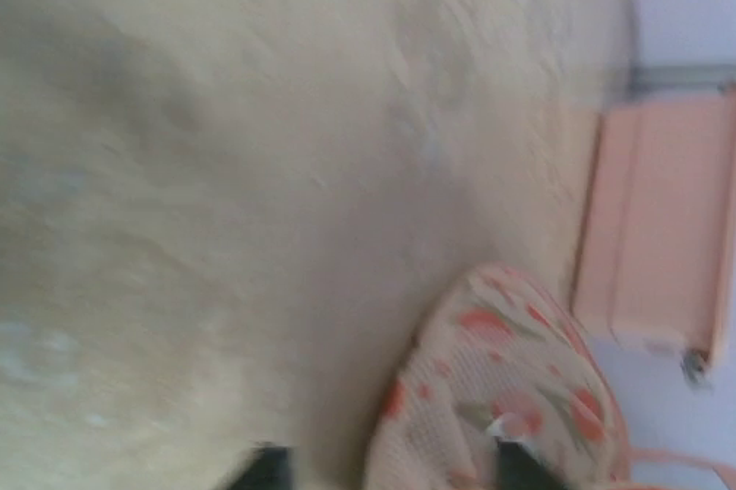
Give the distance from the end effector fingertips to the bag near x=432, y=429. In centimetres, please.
roughly 13.4 centimetres

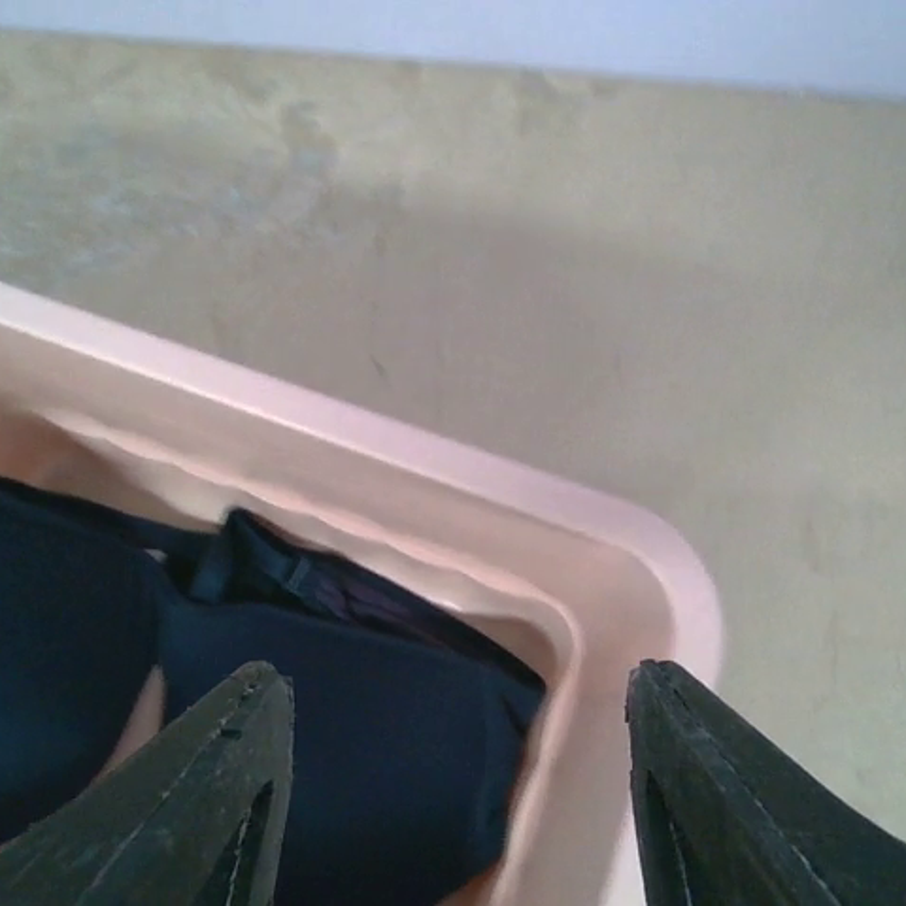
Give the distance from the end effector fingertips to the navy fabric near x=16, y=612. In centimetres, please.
roughly 22.5 centimetres

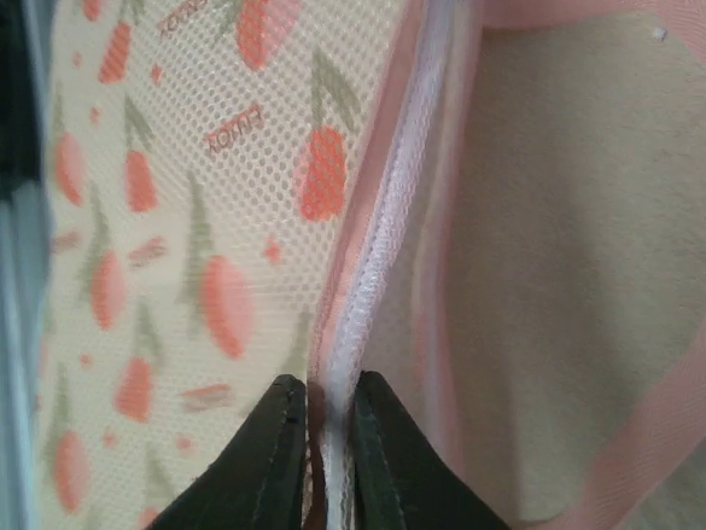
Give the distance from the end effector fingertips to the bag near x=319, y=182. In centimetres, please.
roughly 5.2 centimetres

